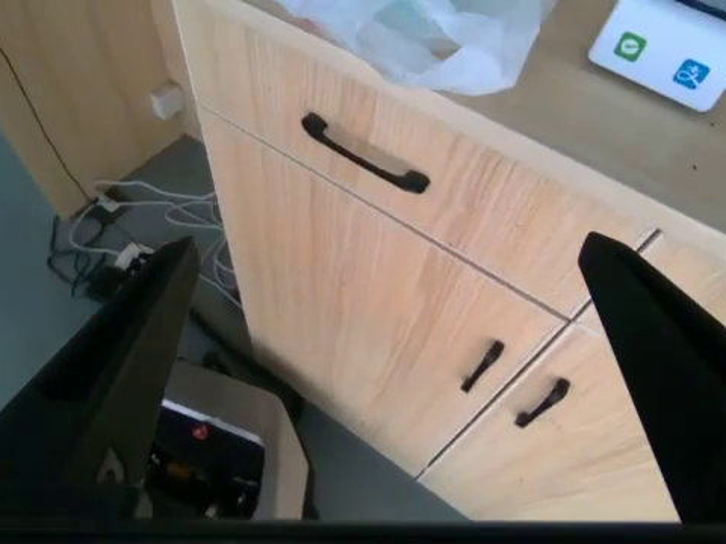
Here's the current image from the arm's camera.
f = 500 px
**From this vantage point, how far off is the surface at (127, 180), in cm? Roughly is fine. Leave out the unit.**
149

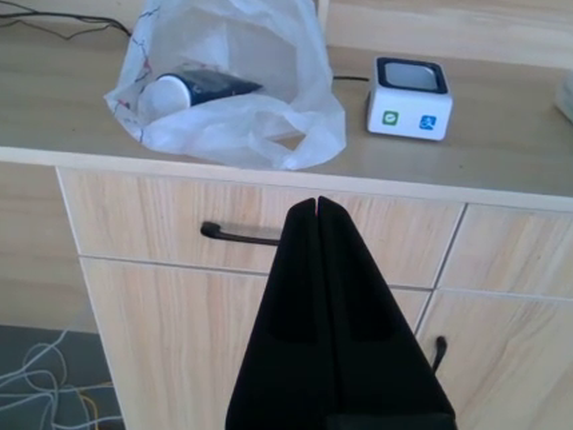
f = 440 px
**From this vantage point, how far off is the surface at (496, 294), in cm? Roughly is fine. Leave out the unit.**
55

